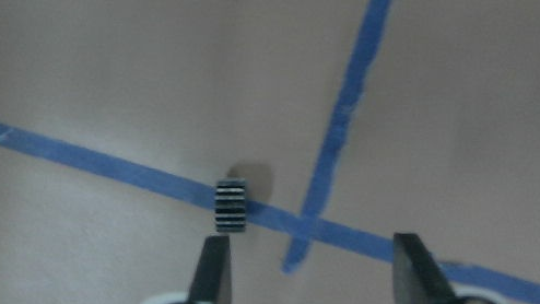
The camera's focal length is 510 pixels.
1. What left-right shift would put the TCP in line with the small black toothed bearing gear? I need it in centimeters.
Taken left-right from the claw, the small black toothed bearing gear is located 3.0 centimetres to the left.
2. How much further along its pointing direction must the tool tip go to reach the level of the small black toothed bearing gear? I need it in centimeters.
The approach depth from the fingertips to the small black toothed bearing gear is about 5.6 centimetres.
